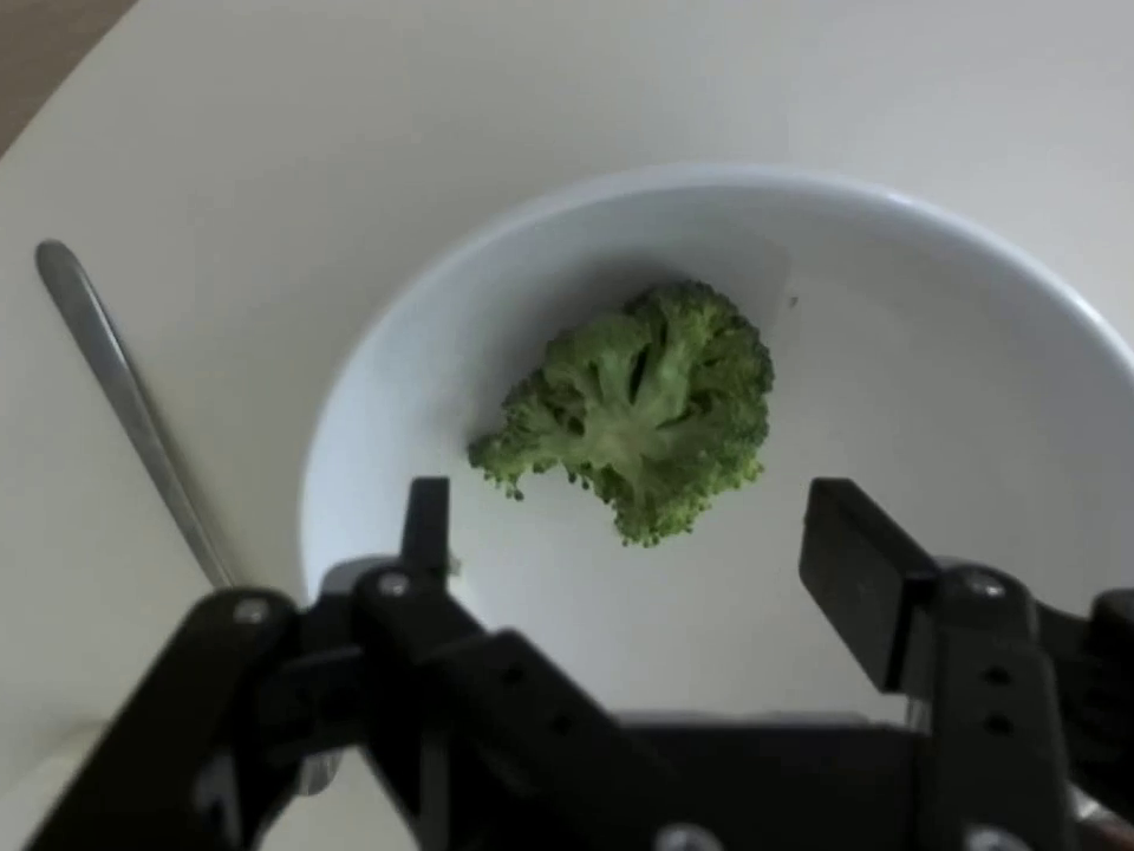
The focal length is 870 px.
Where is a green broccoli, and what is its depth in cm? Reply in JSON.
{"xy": [638, 415], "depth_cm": 19.2}
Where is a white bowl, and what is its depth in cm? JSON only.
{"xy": [979, 390], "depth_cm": 18.2}
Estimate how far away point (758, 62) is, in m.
0.192
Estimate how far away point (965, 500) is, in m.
0.202
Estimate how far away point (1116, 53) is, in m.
0.176
